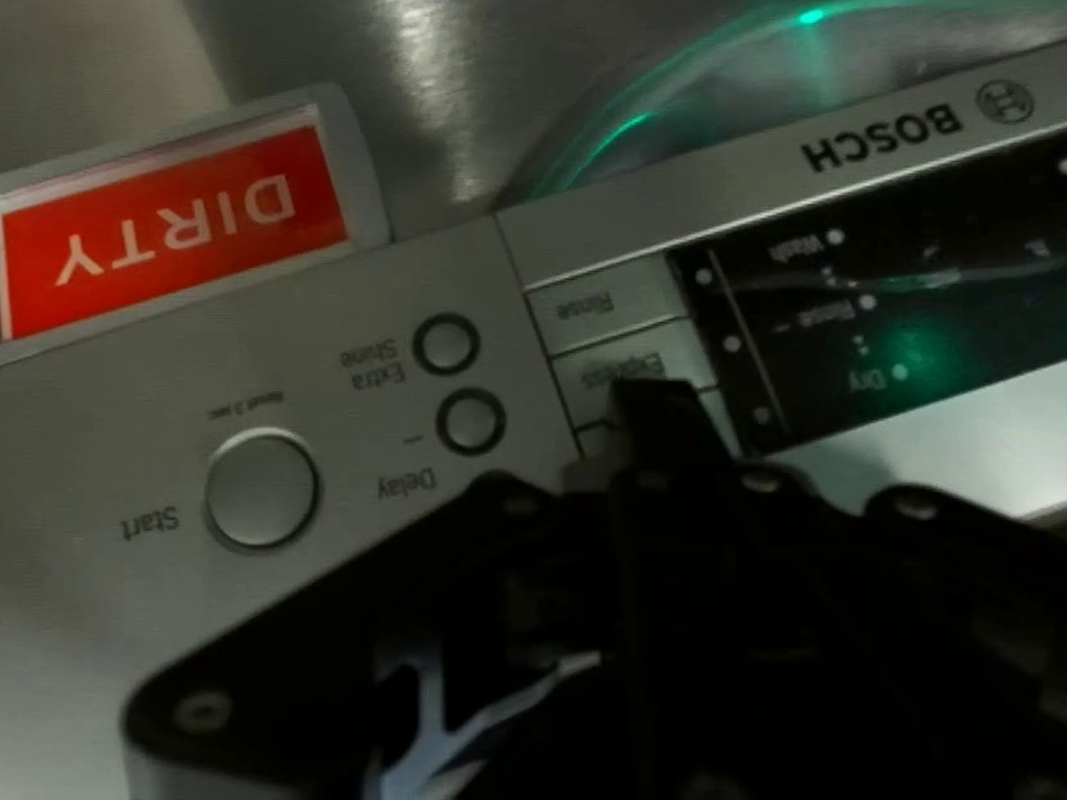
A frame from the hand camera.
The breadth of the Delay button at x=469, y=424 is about 13 mm.
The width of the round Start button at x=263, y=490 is 22 mm.
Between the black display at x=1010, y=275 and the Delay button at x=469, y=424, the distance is 111 mm.
